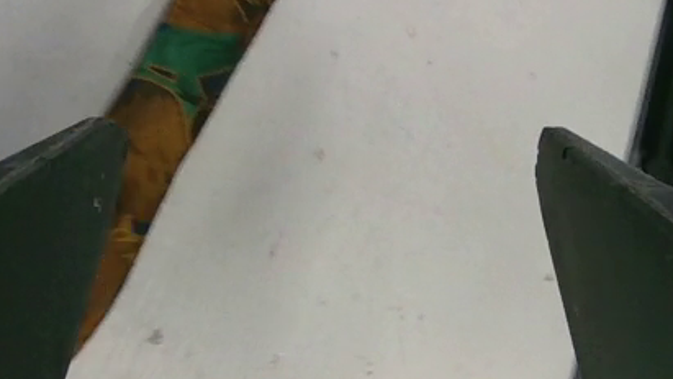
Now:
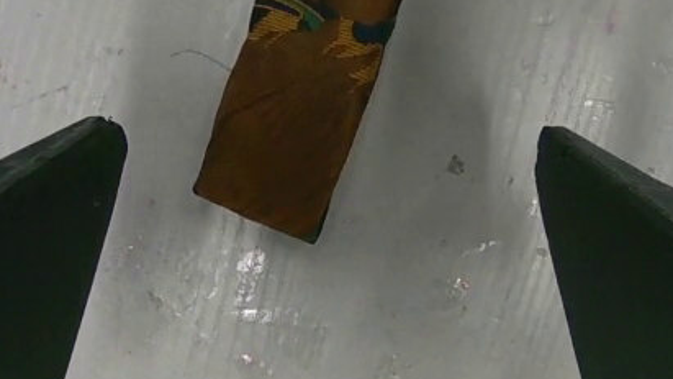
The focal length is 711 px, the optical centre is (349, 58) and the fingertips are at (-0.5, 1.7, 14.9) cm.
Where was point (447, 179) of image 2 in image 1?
[146, 347]
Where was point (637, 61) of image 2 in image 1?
[284, 279]
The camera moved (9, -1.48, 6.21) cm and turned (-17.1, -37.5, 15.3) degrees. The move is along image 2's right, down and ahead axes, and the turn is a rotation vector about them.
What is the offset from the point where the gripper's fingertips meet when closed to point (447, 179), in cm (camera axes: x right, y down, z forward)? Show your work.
Match in image 1: (146, 347)
Lens distortion: small
Corrected for the turn = (146, 347) rotated by (17.1, 37.5, -15.3) degrees = (682, 104)
Disparity in x = 682 - 447 = 235 px
Pixels from centre = 682 - 349 = 333 px
Depth = (focal length · move right - pixels from centre · move ahead) / disparity = (711 · 9 - 333 · 6.21) / 235 = (6399 - 2067.93) / 235 = 4331.07 / 235 = 18.4 cm
Right of the camera = (x - centre x) · depth / focal length = (447 - 349) · 18.4 / 711 = 2.5 cm
Down from the camera = (y - centre y) · depth / focal length = (179 - 58) · 18.4 / 711 = 3.1 cm
From the fingertips = (right, down, depth) - fingertips = (2.5, 3.1, 18.4) - (-0.5, 1.7, 14.9) = (3.0, 1.4, 3.5) cm
Between the fingers? no
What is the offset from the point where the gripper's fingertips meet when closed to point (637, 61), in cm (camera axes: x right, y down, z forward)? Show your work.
Match in image 1: (284, 279)
Lens distortion: small
Corrected for the turn = (284, 279) rotated by (17.1, 37.5, -15.3) degrees = (830, 15)
Disparity in x = 830 - 637 = 193 px
Pixels from centre = 830 - 349 = 481 px
Depth = (focal length · move right - pixels from centre · move ahead) / disparity = (711 · 9 - 481 · 6.21) / 193 = (6399 - 2987.01) / 193 = 3411.99 / 193 = 17.7 cm
Right of the camera = (x - centre x) · depth / focal length = (637 - 349) · 17.7 / 711 = 7.2 cm
Down from the camera = (y - centre y) · depth / focal length = (61 - 58) · 17.7 / 711 = 0.1 cm
From the fingertips = (right, down, depth) - fingertips = (7.2, 0.1, 17.7) - (-0.5, 1.7, 14.9) = (7.7, -1.6, 2.8) cm
Between the fingers? no
